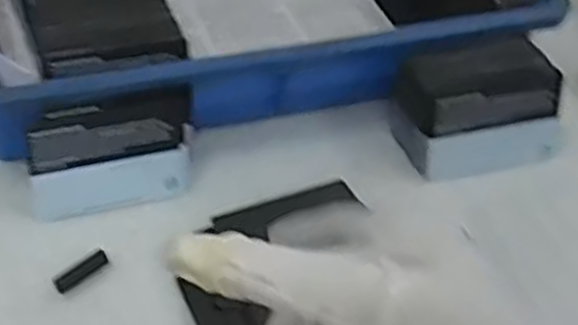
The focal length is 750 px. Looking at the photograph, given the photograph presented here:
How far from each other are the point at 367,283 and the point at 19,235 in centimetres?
23.8

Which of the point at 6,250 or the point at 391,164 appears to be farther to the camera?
the point at 391,164

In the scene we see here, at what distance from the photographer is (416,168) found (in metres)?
0.469

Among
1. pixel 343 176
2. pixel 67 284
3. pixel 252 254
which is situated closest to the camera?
pixel 252 254

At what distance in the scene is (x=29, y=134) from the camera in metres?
0.380

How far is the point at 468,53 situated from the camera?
46.7cm

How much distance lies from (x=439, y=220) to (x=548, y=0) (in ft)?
0.514

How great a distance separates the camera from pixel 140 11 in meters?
0.451

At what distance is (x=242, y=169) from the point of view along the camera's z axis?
44.9 cm

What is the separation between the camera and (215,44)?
0.520m

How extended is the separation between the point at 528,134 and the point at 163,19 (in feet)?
0.755

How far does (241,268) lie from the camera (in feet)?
0.733

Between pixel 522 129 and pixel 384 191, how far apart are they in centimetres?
9.8

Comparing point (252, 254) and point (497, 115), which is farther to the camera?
point (497, 115)

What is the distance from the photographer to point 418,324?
21.1 centimetres

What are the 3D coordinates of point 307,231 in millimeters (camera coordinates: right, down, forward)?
(6, 25, 282)

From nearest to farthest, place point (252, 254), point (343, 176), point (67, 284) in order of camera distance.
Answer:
point (252, 254) < point (67, 284) < point (343, 176)

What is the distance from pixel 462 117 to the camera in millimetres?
460

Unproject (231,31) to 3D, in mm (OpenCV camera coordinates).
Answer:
(-41, -93, 528)

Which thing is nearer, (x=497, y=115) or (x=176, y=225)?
(x=176, y=225)

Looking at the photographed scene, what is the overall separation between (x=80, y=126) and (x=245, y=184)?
104 millimetres

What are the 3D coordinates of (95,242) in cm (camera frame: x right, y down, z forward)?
(-10.2, 4.3, 38.7)

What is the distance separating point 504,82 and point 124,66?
0.222 metres
